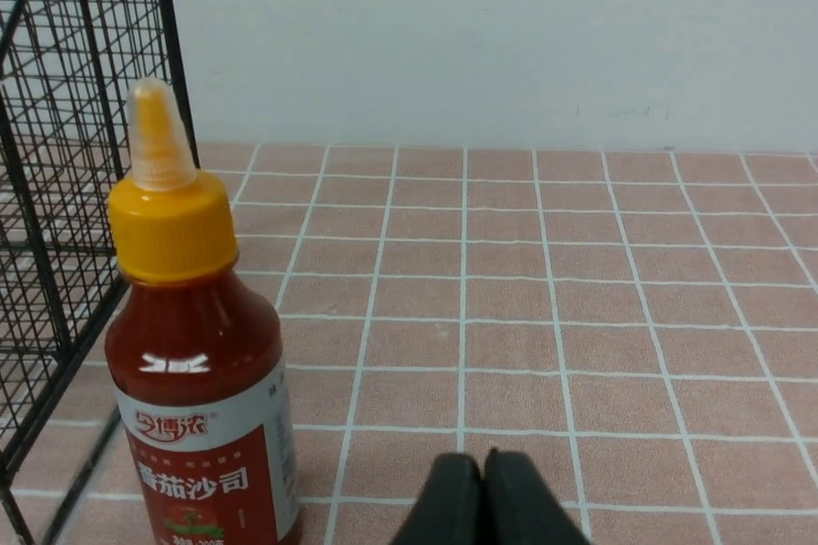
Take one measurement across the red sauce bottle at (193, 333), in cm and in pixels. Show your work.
True span ≈ 4.8 cm
Endpoints: (106, 357), (275, 312)
Span in pixels = sqrt((275 - 106)^2 + (357 - 312)^2) = 175 px
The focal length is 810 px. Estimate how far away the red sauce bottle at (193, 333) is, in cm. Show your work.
Distance = focal length * true span / span in pixels = 810 * 4.8 / 175 = 22.2 cm
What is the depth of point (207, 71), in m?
0.564
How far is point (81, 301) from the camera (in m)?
0.377
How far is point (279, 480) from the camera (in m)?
0.268
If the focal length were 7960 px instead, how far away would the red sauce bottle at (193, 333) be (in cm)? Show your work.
Distance = focal length * true span / span in pixels = 7960 * 4.8 / 175 = 218.3 cm
